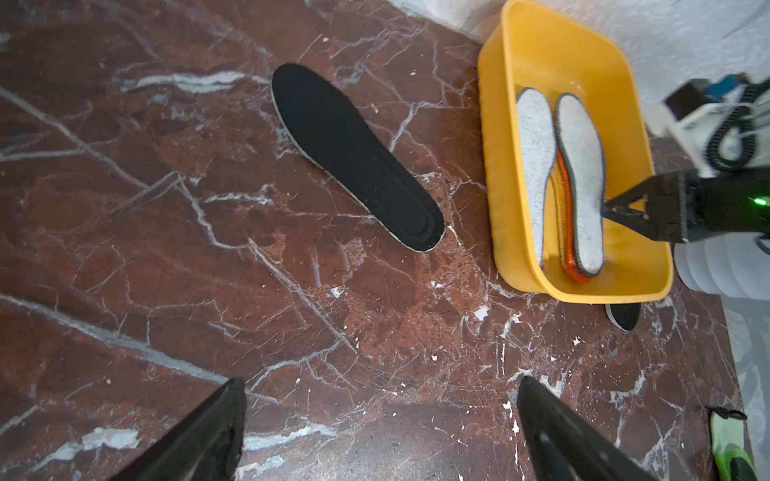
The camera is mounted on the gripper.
The photo places the orange insole at (565, 217) at a depth of 37.4 cm.
The physical length of the black insole at (353, 158) comes to roughly 23.8 cm.
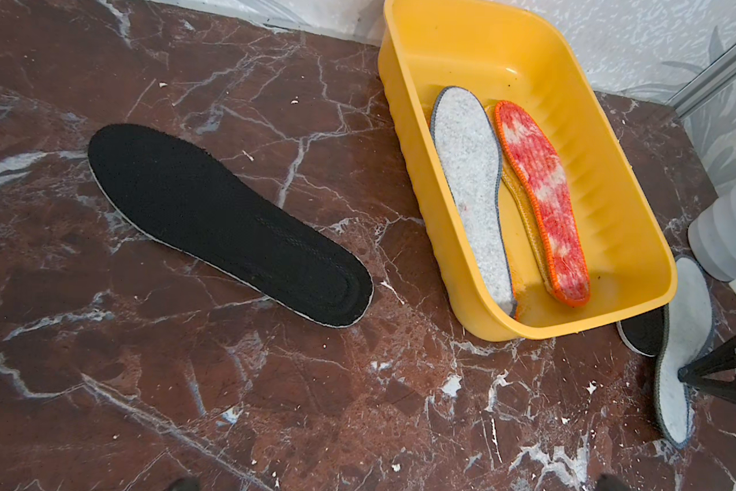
The photo places the black insole at a depth of 30.3 cm.
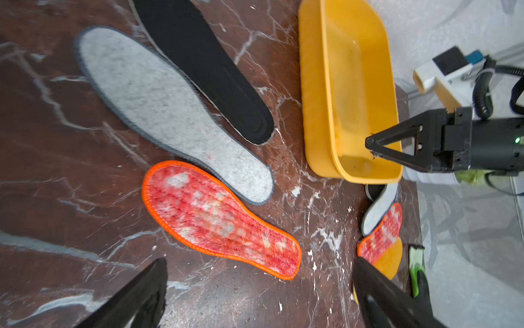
The photo places the table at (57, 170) at a depth of 15.5 cm.
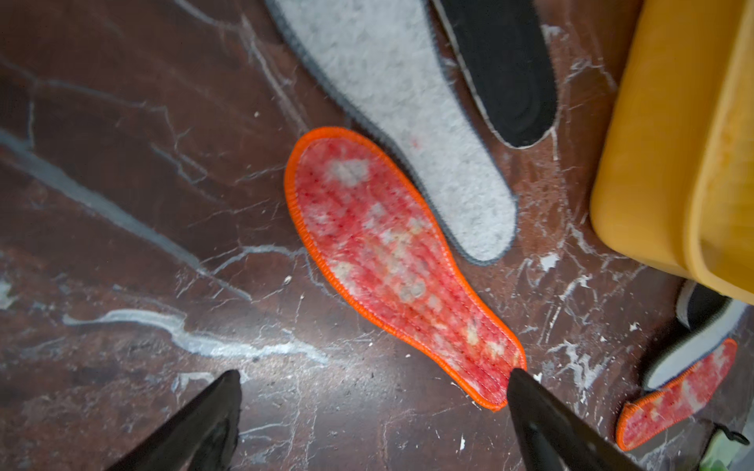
The photo places the red-orange insole at a depth of 16.3 cm.
